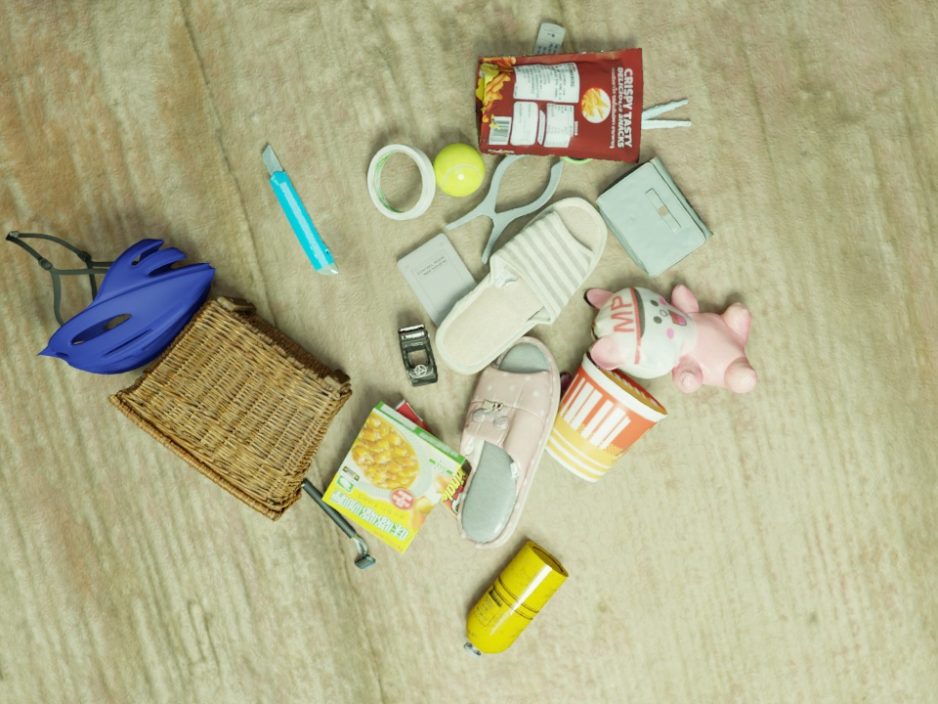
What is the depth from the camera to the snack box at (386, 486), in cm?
115.4
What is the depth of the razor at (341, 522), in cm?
120.4
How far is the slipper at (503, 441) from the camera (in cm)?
111.8
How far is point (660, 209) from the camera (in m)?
1.099
